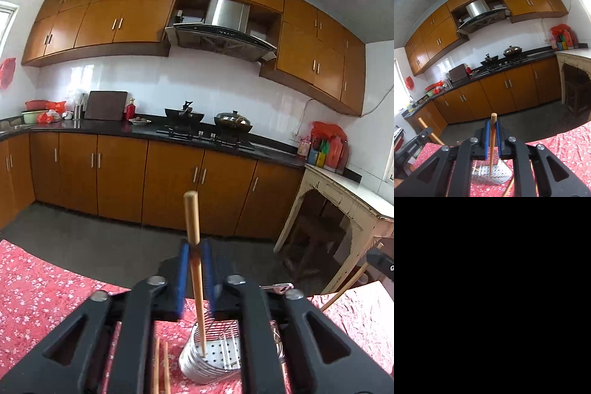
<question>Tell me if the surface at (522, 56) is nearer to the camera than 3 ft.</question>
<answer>no</answer>
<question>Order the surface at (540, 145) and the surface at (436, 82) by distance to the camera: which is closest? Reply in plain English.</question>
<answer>The surface at (540, 145), it seems.</answer>
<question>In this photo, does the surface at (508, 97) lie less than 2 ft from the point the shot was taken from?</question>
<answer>no</answer>
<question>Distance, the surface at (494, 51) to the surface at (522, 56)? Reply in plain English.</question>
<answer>1.7 ft</answer>
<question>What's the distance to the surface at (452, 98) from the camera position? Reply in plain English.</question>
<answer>Maybe 4.9 ft.</answer>
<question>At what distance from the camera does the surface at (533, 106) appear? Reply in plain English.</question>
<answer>Close to 4.6 ft.</answer>
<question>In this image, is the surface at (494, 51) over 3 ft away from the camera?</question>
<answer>yes</answer>
